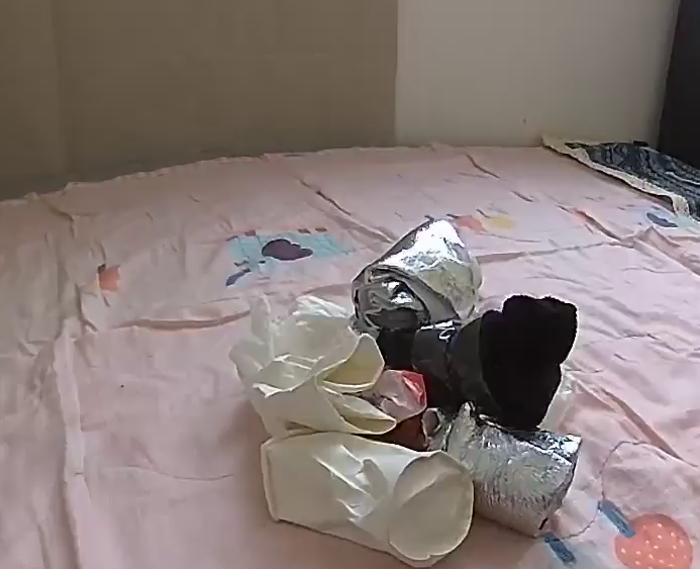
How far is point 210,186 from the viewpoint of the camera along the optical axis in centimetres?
84.5

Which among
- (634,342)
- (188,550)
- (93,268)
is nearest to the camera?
(188,550)

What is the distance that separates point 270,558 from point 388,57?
98.8cm

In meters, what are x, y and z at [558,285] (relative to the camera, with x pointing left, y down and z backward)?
(-0.201, -0.005, -0.586)

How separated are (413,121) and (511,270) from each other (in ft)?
2.09

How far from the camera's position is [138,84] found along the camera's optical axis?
96.1 centimetres

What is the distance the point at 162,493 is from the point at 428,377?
0.519ft

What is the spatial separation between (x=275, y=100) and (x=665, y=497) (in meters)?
0.92

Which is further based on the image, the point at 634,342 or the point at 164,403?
the point at 634,342

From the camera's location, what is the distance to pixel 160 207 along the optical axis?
765 mm

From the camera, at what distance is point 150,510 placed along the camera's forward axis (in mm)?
298

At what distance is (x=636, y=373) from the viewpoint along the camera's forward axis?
43.9cm

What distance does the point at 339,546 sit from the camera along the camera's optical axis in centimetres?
28.4

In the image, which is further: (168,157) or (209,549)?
(168,157)

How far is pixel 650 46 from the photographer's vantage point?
1.23 metres

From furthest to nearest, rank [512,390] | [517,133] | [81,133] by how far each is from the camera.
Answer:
[517,133] > [81,133] > [512,390]

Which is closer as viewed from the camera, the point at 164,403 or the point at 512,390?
the point at 512,390

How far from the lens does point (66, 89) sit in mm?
920

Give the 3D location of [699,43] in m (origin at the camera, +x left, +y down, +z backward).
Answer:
(-0.750, -0.570, -1.146)

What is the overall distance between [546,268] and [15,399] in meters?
0.51

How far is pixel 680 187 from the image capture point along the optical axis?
103.2cm

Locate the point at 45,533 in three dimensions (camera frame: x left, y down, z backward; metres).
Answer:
(0.160, 0.123, -0.279)

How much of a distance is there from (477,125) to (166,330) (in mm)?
908
